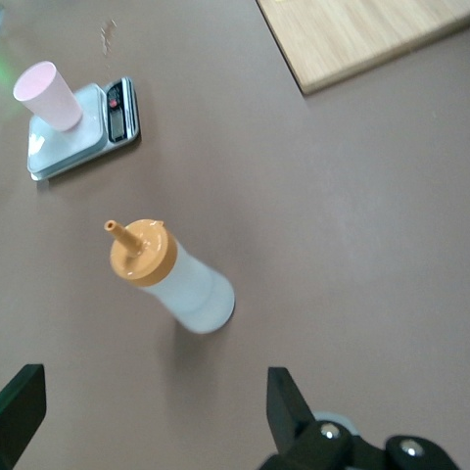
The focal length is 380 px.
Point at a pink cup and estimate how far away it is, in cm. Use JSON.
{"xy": [41, 88], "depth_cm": 54.5}
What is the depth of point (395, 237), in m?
0.38
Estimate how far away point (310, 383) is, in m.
0.35
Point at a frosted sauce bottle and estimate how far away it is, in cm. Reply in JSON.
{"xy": [148, 257], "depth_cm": 29.3}
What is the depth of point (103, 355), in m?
0.46
